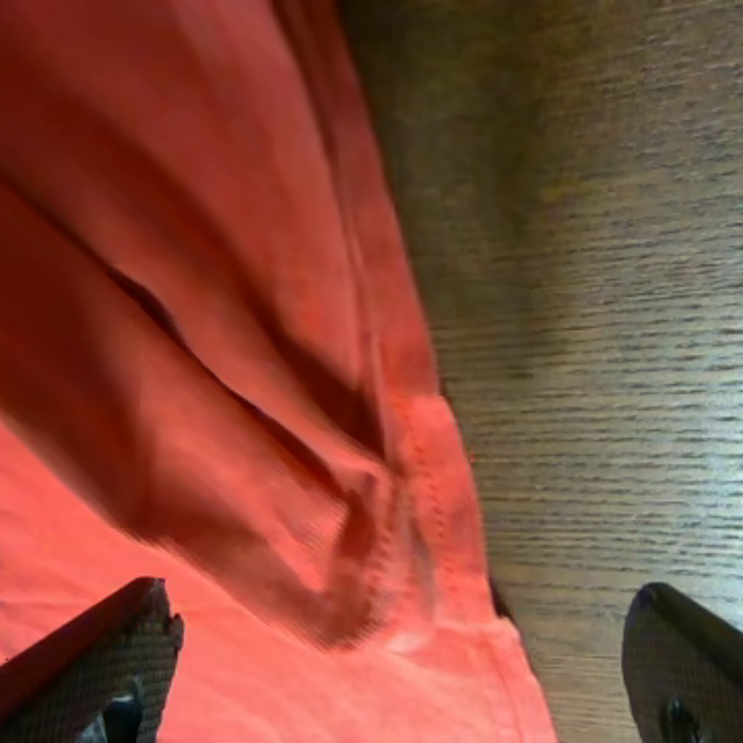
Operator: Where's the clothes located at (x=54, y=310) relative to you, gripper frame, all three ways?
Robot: To get to the clothes located at (x=54, y=310): 6.8 centimeters left, 2.7 centimeters up and 5.2 centimeters forward.
